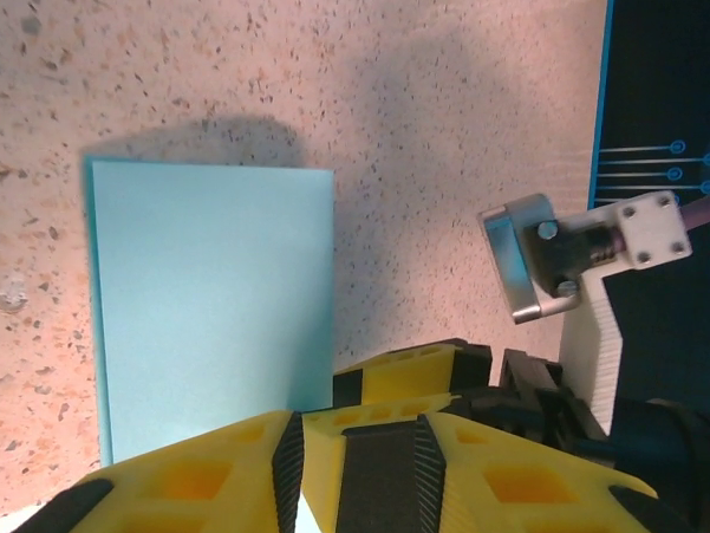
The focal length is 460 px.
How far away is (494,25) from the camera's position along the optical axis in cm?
34.0

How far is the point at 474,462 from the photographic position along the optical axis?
6.9 cm

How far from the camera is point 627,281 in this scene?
2.119 feet

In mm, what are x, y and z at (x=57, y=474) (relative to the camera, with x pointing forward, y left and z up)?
(133, 87, -61)

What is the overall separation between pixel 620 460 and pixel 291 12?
202 mm

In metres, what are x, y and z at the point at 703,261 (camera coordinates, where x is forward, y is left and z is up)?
(0.600, -0.458, 0.006)

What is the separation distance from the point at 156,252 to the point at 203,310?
24 mm

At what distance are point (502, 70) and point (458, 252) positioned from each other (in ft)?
0.51

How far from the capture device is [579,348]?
0.525 ft

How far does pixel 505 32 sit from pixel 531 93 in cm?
7.6

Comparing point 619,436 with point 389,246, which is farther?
point 389,246

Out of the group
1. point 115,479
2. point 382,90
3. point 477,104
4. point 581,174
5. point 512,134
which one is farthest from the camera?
point 581,174

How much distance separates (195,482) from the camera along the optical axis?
0.07m

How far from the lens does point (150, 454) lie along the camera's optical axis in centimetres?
7.1

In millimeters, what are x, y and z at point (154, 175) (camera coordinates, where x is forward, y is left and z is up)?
(144, 63, 29)

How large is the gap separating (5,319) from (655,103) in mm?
759

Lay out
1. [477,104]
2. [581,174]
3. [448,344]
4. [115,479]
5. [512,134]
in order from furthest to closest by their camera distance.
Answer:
[581,174]
[512,134]
[477,104]
[448,344]
[115,479]

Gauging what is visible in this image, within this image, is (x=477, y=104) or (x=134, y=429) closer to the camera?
(x=134, y=429)

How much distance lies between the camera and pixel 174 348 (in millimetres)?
151

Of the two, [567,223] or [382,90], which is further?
[382,90]

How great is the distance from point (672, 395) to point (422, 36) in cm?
61.5

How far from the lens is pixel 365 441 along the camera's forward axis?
0.14 meters

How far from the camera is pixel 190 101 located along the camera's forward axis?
0.16m
